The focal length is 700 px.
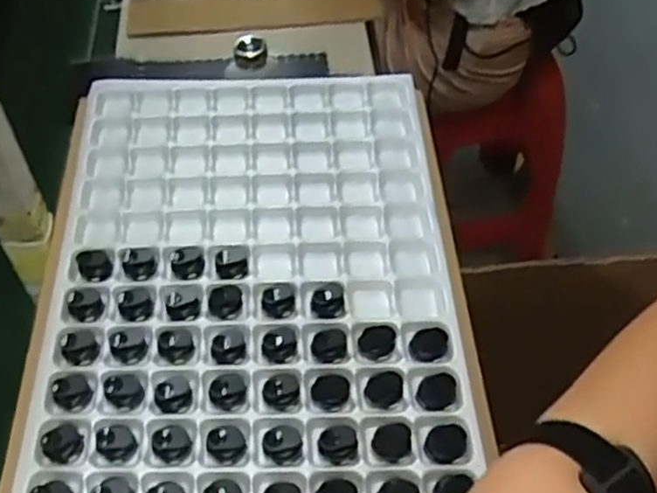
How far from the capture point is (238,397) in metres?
0.552

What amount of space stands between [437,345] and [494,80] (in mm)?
798

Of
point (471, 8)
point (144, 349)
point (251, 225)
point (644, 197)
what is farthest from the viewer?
point (644, 197)

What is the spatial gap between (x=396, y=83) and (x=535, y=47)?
0.548m

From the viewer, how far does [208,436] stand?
52.9 cm

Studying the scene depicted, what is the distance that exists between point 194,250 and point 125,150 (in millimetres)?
166

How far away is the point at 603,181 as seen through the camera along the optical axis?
219.5 centimetres

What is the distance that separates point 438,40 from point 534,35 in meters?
0.149

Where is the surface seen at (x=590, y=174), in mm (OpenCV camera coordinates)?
(749, -201, 2179)

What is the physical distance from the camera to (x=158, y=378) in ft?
1.829

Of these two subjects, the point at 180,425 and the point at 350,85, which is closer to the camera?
the point at 180,425

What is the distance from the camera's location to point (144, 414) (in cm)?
54.1

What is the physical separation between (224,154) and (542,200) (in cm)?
119.4

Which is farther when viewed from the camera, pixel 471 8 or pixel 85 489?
pixel 471 8

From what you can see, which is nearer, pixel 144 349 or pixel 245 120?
pixel 144 349

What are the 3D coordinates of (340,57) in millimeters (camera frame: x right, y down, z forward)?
(14, -288, 1124)

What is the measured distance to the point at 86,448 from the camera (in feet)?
1.696

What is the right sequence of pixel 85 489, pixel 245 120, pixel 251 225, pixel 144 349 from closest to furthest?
pixel 85 489, pixel 144 349, pixel 251 225, pixel 245 120

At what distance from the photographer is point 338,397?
56.1 cm

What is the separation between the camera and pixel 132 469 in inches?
20.08

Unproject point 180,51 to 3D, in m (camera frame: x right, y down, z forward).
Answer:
(-0.223, -0.290, 1.060)

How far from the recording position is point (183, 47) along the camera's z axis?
3.478ft

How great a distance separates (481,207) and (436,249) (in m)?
1.117
